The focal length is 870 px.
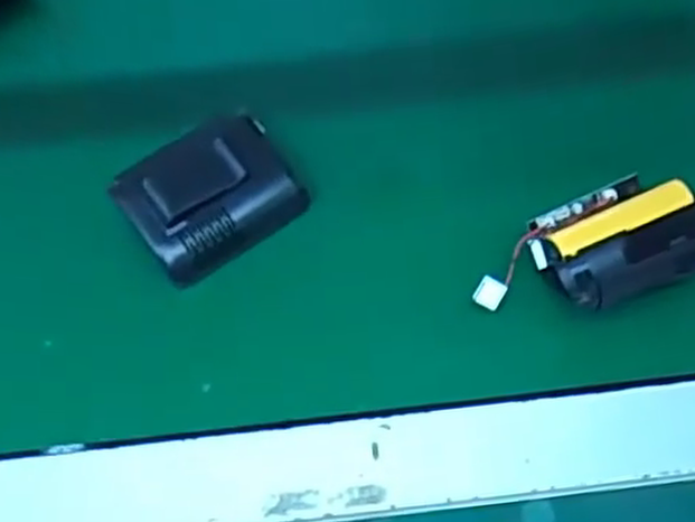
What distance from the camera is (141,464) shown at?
1.253 ft

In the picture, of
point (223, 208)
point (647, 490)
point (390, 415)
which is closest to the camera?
point (647, 490)

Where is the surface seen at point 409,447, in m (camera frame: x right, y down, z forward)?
(0.027, 0.080, 0.371)

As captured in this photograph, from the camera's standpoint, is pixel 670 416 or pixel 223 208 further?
pixel 223 208

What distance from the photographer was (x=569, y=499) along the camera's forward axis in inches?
13.75

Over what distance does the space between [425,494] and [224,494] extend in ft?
0.278

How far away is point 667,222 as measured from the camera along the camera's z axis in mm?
386

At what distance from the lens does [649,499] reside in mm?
346

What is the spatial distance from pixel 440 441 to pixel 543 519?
0.053 meters

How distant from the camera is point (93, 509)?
37.6cm

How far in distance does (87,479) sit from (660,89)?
33.27 inches

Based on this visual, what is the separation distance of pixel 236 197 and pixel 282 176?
25mm

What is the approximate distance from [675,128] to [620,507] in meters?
0.767

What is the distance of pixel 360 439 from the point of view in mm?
374

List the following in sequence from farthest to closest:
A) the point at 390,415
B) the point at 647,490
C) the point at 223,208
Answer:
the point at 223,208 → the point at 390,415 → the point at 647,490

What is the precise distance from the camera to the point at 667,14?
0.997 meters

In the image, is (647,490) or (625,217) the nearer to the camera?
(647,490)

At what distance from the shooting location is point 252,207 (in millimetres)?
430

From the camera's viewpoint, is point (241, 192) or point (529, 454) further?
point (241, 192)

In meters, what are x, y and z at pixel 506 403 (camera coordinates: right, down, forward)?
(0.070, 0.063, 0.377)

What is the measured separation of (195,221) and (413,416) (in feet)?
0.462

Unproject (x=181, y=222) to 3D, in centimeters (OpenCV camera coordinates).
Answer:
(-7.8, -1.8, 42.3)

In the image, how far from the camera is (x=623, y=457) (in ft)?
1.163
